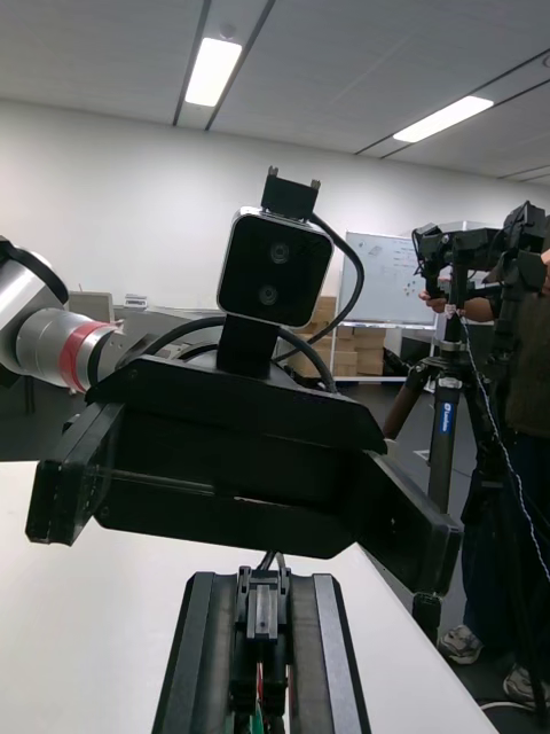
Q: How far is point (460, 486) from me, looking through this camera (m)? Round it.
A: 2.61 metres.
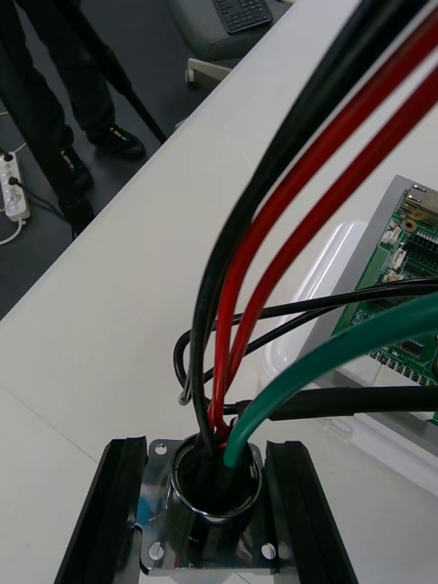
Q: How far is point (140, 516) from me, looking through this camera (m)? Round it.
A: 0.08 metres.
